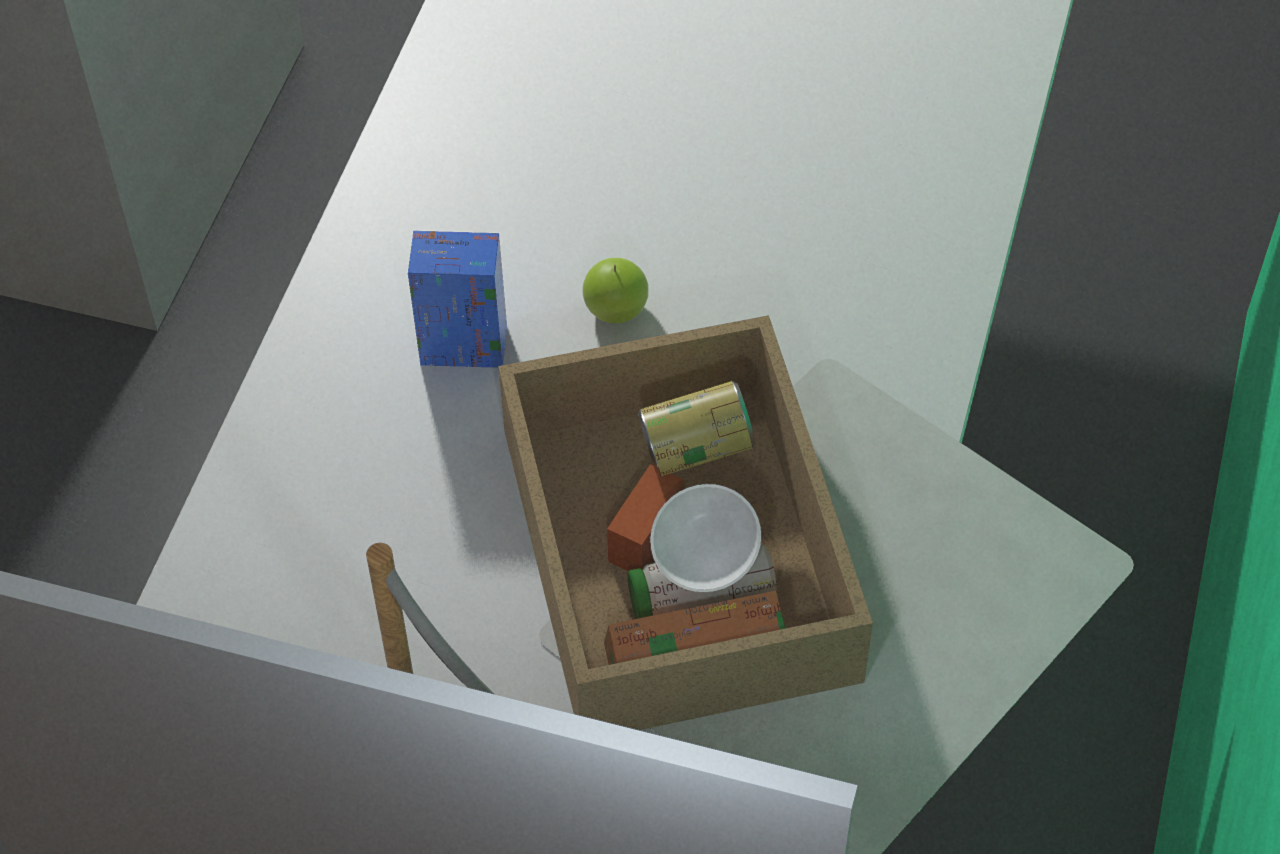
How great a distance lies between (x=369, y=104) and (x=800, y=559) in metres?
1.71

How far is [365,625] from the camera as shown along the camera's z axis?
247.6cm

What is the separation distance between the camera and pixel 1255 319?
3.48 m

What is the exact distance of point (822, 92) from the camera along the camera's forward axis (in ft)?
9.58

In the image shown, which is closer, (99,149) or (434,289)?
(434,289)

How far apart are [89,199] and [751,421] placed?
4.202 ft

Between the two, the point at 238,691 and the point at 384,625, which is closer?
the point at 238,691

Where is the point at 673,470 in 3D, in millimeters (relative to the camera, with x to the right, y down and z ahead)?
(35, 46, 2471)

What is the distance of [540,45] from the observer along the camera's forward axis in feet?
9.75

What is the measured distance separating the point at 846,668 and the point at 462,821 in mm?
566

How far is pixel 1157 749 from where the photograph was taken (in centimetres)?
323.5

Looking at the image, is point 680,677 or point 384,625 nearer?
point 384,625

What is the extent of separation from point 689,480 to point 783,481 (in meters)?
0.10

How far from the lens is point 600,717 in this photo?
2359 mm

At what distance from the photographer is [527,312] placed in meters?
2.72

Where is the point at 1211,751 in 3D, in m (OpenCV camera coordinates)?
(0.654, 0.371, 2.690)

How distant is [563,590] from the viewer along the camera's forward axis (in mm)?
2357

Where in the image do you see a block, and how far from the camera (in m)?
[639,520], 2.467 m
